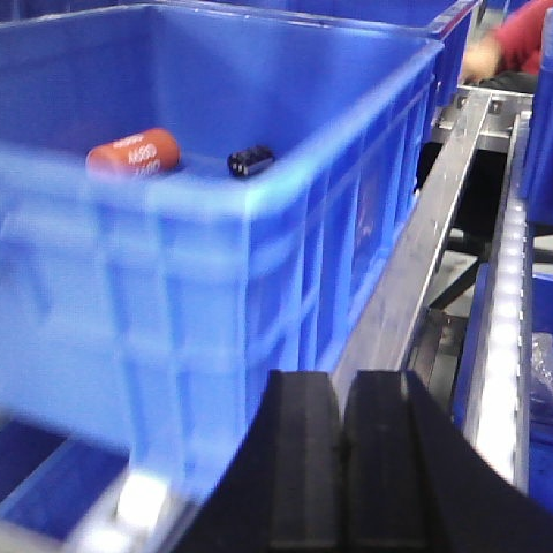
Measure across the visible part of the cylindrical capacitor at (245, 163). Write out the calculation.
Physical size ≈ 4.8 cm
Edges: (229, 169), (273, 154)
Apparent size = √((273 − 229)² + (169 − 154)²) = 46 px
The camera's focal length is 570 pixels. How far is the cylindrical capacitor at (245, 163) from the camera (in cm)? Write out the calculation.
Depth = focal length × physical size ÷ apparent size = 570 × 4.8 ÷ 46 = 59.5 cm
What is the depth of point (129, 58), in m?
0.559
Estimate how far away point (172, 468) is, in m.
0.263
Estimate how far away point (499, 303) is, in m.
0.449
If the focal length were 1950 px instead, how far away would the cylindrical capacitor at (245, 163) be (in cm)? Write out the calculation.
Depth = focal length × physical size ÷ apparent size = 1950 × 4.8 ÷ 46 = 203.5 cm
